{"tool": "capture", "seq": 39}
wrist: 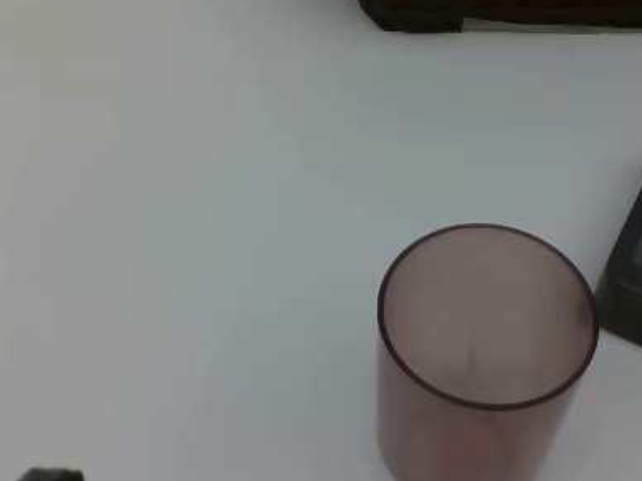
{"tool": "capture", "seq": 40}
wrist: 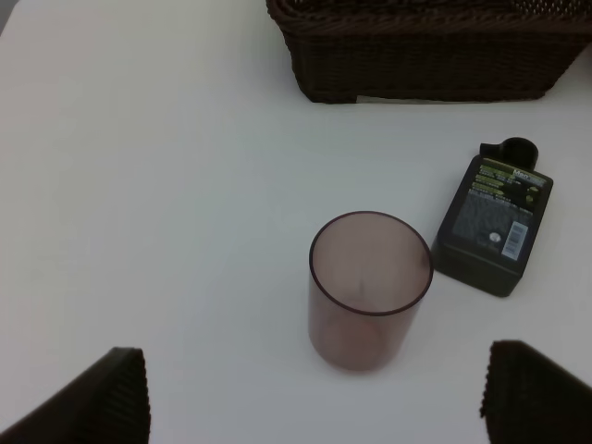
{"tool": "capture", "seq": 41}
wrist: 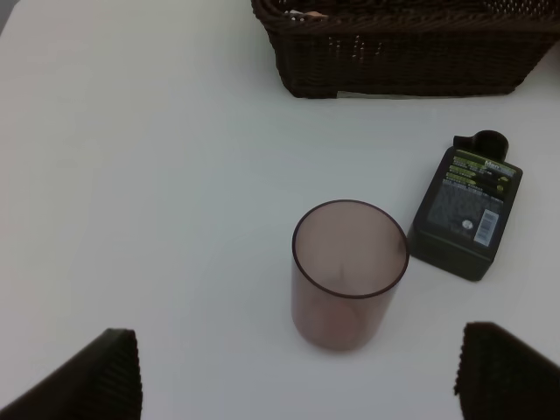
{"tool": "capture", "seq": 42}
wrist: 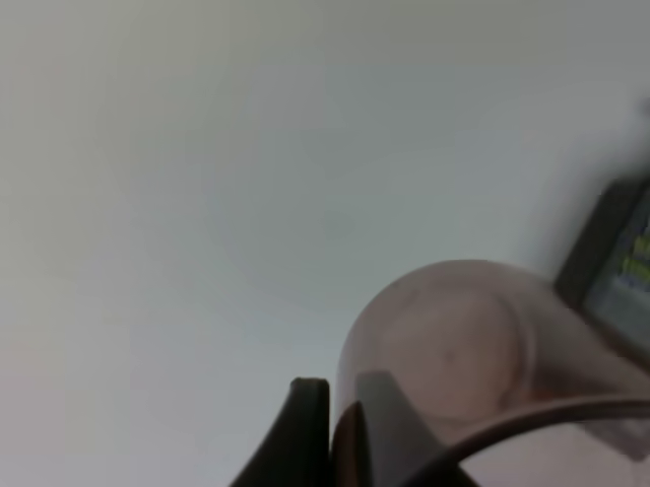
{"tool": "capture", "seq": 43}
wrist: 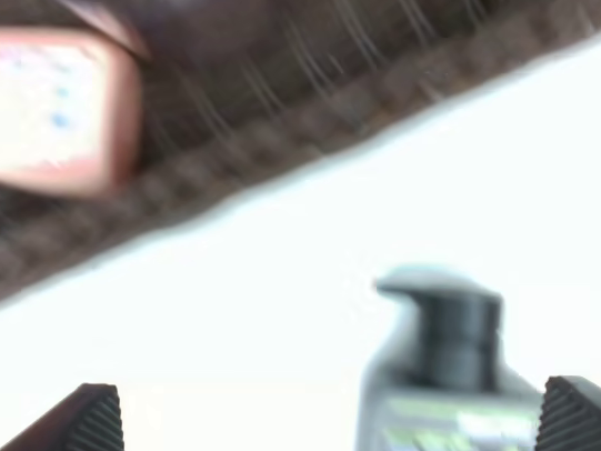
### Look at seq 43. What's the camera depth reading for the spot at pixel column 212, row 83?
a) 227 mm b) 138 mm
a

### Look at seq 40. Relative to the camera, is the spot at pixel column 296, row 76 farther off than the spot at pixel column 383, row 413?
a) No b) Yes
b

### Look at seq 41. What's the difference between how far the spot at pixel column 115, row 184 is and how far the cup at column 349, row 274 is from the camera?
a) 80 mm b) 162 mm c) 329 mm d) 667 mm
a

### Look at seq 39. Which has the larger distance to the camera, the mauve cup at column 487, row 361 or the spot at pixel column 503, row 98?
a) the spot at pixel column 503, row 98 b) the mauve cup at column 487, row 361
a

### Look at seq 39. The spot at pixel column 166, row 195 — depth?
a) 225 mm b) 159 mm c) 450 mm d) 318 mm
c

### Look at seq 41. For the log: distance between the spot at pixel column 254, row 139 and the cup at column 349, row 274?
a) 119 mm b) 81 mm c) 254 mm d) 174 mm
d

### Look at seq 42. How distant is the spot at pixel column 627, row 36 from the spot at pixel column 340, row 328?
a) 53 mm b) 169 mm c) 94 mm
b

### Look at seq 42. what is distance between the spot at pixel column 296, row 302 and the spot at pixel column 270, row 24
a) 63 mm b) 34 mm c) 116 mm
c

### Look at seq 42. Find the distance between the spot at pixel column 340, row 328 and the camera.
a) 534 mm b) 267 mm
b

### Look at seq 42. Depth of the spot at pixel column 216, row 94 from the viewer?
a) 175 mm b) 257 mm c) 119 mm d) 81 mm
b

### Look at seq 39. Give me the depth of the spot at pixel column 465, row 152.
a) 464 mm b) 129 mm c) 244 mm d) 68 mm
a

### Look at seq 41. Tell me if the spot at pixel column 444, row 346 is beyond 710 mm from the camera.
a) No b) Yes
a

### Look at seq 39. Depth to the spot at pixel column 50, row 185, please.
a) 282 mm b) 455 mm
b

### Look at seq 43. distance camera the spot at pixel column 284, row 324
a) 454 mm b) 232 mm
b

